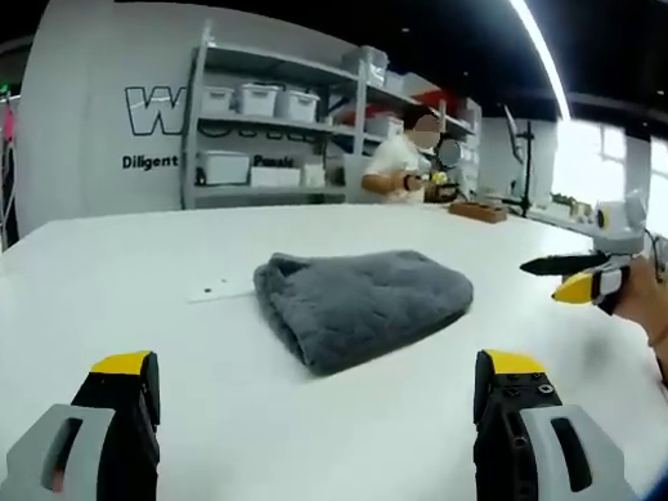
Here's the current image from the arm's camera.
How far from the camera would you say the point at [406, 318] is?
26.3 cm.
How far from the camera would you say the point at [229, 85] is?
211.0 cm.
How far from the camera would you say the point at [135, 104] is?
165.5 cm.
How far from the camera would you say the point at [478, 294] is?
38.3 cm.
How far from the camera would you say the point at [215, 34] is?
185.4 cm.
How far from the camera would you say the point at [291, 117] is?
201.2 cm.
